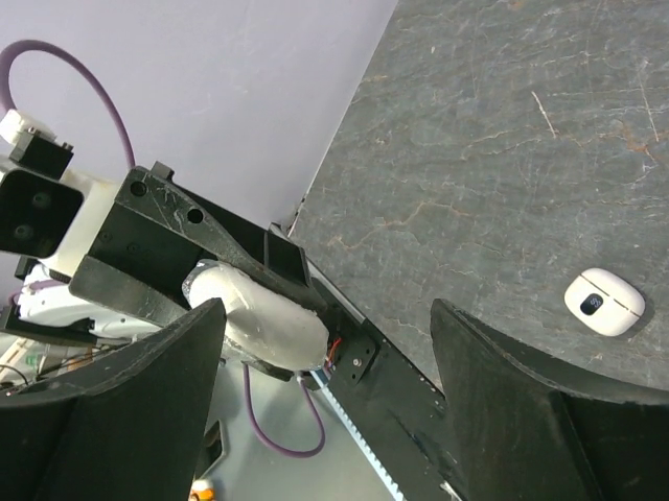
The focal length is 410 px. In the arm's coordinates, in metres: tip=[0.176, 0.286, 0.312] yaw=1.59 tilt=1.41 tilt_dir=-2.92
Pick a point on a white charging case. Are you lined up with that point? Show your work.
White charging case: at (600, 297)
Where the gripper would land if it went straight down: (616, 379)
Offset right in the image: about 0.013 m (measured in the arm's xy plane; from this camera angle, the point appears left of the landing spot)
Offset up in the image: about 0.060 m
Image right, in the arm's axes = (cos(yaw), sin(yaw)) = (cos(1.59), sin(1.59)) = (-0.019, 1.000)
Image up, in the arm's axes = (-sin(yaw), cos(yaw)) = (-1.000, -0.019)
Move = offset right * image right + offset up * image up = 0.013 * (-0.019, 1.000) + 0.060 * (-1.000, -0.019) = (-0.060, 0.012) m
Target = tip + move = (0.176, 0.286) + (-0.060, 0.012) = (0.116, 0.298) m
Distance to move = sqrt((-0.060)^2 + 0.012^2) = 0.061 m
Lined up (within 0.02 m)? 0.061 >= 0.02, so no
